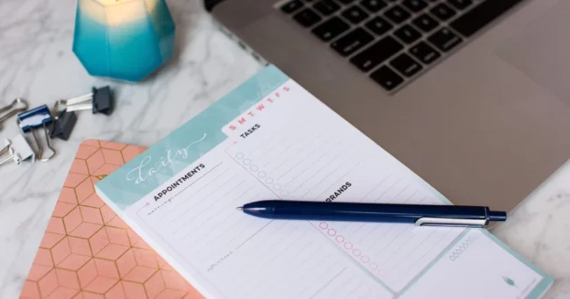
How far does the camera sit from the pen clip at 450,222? 46.7 centimeters.
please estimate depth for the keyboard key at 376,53 56.1 centimeters.
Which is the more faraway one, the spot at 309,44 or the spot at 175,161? The spot at 309,44.
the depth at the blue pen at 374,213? 46.5 centimeters.
